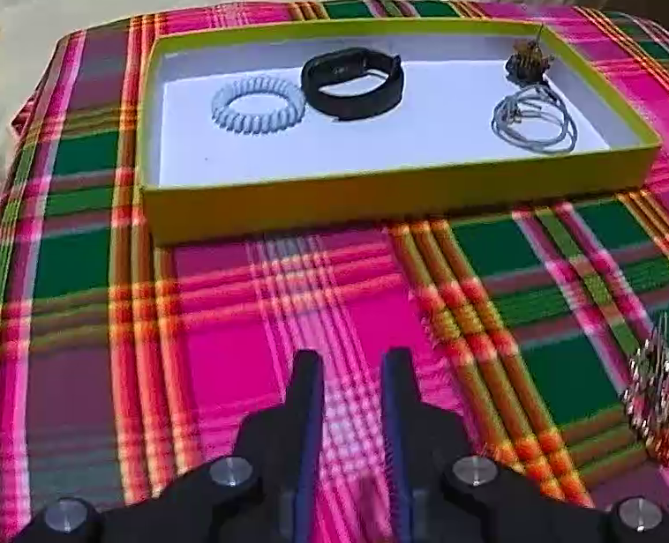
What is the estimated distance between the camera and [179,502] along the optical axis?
0.071 meters

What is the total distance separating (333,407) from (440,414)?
0.347 feet

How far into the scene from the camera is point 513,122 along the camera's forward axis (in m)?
0.316

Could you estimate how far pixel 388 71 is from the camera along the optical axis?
0.327m

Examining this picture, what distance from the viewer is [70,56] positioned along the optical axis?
34.5cm

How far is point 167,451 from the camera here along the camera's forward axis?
17.8cm

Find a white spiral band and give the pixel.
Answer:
(259, 107)

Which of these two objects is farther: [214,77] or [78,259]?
[214,77]

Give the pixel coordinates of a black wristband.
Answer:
(354, 83)

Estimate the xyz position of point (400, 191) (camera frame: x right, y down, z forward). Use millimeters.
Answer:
(30, -36, 242)

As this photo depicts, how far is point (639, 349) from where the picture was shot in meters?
0.214

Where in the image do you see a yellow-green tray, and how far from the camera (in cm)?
(402, 197), 24.6 cm

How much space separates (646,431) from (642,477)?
0.020m

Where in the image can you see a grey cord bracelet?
[536,122]

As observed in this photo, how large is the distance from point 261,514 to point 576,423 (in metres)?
0.163

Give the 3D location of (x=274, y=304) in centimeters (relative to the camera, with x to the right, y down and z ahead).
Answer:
(-2.5, 1.4, 22.2)

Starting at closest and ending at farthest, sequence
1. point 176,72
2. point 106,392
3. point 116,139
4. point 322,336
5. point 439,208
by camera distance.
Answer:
point 106,392, point 322,336, point 439,208, point 116,139, point 176,72

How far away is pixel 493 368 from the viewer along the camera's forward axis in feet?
0.685

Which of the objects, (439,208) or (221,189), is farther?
(439,208)

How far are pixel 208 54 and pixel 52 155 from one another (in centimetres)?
11.9

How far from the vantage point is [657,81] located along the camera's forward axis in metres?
0.379

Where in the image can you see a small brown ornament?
(528, 55)
